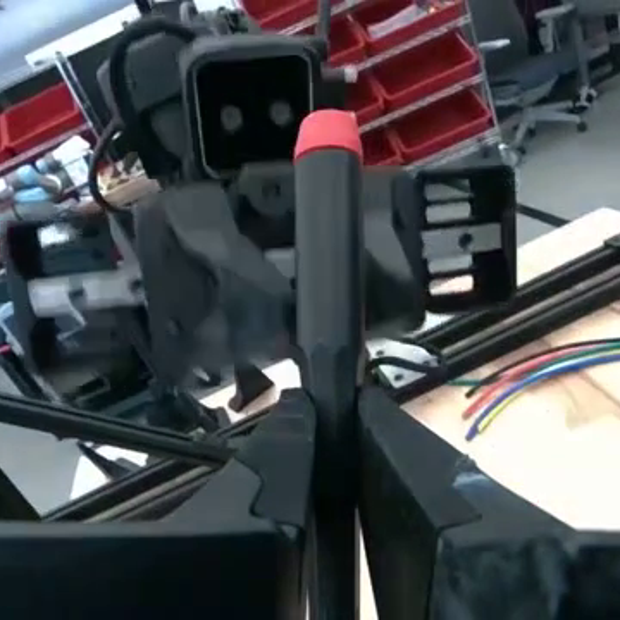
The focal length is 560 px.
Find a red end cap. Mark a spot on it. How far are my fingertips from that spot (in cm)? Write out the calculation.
Where the fingertips would meet: at (332, 407), depth ≈ 10.9 cm
Red end cap: at (326, 140), depth ≈ 10.7 cm
Forward = object depth − fingertip depth = 10.7 − 10.9 = -0.2 cm
Right of the fingertips ≈ -0.1 cm
Down from the fingertips ≈ -5.2 cm
Straight-line distance = √(forward² + right² + down²) = √((-0.2)² + (-0.1)² + (-5.2)²) = 5.2 cm
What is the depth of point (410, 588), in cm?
6.7
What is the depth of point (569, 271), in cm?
59.6
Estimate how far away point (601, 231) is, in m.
0.665
